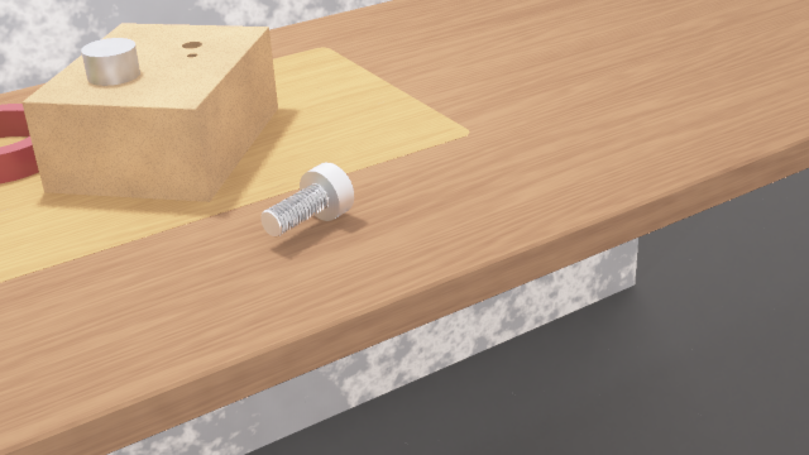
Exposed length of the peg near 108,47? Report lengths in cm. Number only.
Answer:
2.3
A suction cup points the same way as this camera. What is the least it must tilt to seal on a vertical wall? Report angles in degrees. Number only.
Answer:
30
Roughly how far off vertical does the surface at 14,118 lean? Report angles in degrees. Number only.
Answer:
0
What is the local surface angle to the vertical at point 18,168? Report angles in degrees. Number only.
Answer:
0
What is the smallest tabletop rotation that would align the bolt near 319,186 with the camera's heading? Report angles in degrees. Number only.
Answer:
41
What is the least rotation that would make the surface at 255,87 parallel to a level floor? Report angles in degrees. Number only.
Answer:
90
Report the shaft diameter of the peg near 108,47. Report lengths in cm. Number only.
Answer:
4.0
